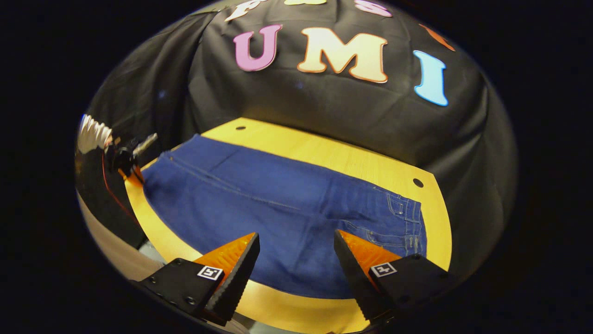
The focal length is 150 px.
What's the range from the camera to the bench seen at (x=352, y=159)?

52.3 cm.

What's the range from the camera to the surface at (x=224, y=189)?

35.4 cm.

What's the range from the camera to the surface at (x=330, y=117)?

56.6 cm.

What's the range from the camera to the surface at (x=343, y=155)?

54.3 cm.

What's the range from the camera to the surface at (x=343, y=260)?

10.0 cm.

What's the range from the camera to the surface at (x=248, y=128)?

70.5 cm.

